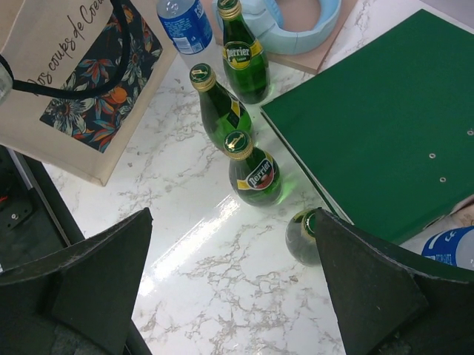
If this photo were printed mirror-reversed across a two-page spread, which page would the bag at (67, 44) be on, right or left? right
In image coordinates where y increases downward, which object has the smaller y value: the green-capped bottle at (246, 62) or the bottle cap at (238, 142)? the green-capped bottle
